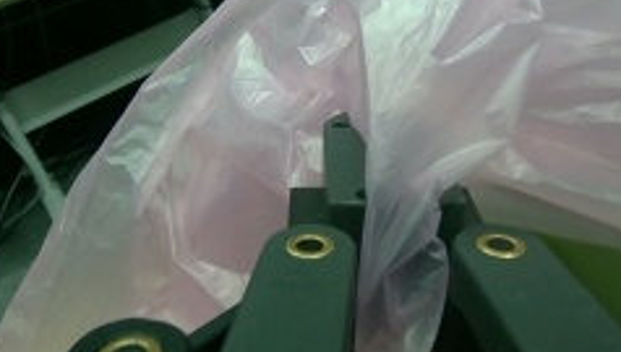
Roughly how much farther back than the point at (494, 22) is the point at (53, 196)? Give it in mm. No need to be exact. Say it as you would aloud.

One thousand seven hundred thirty-two millimetres

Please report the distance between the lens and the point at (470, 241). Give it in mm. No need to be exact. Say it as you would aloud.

Seventy-six millimetres

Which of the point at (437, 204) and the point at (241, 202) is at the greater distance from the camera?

The point at (241, 202)

